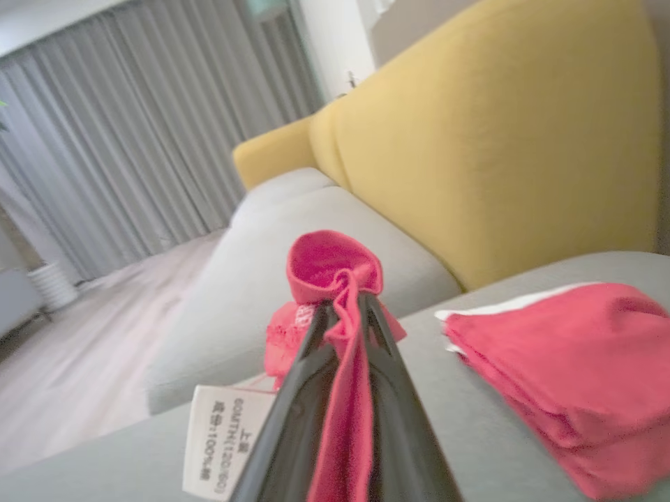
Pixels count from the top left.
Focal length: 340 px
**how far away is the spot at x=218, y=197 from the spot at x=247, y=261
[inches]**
114.1 in.

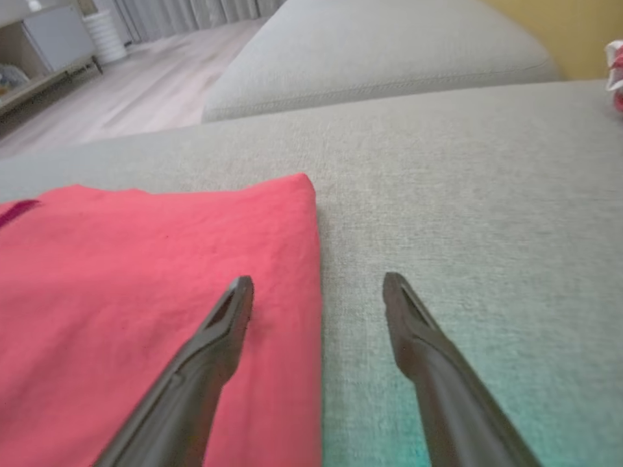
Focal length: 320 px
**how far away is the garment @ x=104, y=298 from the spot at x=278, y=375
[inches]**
2.8 in.

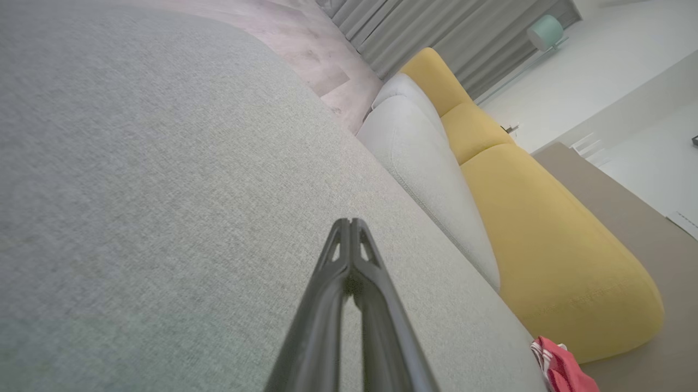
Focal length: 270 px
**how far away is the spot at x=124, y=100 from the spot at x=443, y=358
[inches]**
13.0 in.

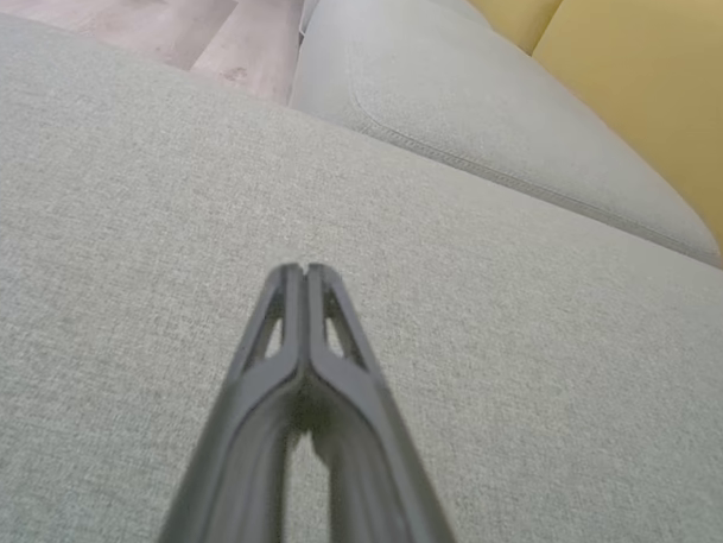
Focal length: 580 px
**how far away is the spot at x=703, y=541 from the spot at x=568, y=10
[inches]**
60.8 in.

